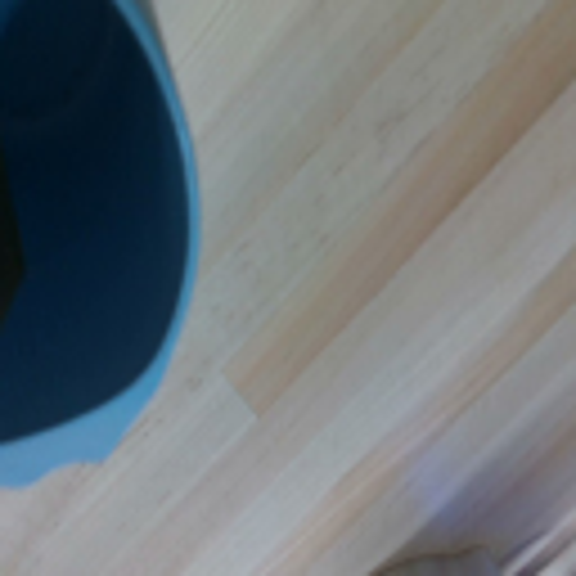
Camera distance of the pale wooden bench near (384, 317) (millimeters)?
~270mm.

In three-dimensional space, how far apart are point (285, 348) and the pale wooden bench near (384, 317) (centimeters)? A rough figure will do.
~5cm.

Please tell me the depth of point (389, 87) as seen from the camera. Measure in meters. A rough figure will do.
~0.21m.

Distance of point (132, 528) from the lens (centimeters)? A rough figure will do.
~28cm.

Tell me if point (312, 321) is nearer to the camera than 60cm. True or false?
True.

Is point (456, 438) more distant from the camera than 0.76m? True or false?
False.

